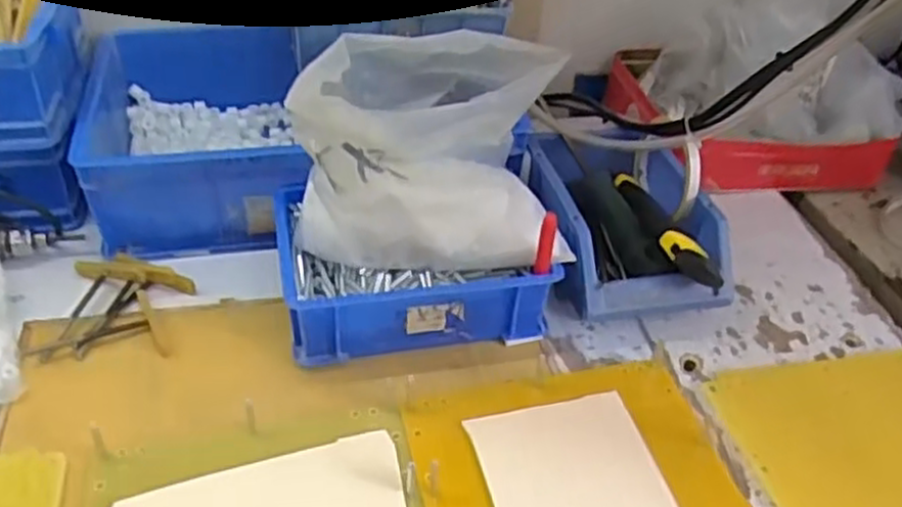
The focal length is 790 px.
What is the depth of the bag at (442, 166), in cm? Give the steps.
Opposite edges: (287, 94), (542, 92)
True size ≈ 18.5 cm
Size in pixels = √((542 - 287)² + (94 - 92)²) = 255 px
Distance = focal length × true size / size in pixels = 790 × 18.5 / 255 = 57.3 cm
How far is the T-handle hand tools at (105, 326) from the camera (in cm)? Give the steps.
Opposite edges: (26, 354), (195, 284)
True size ≈ 13.6 cm
Size in pixels = √((195 - 26)² + (354 - 284)²) = 183 px
Distance = focal length × true size / size in pixels = 790 × 13.6 / 183 = 58.7 cm
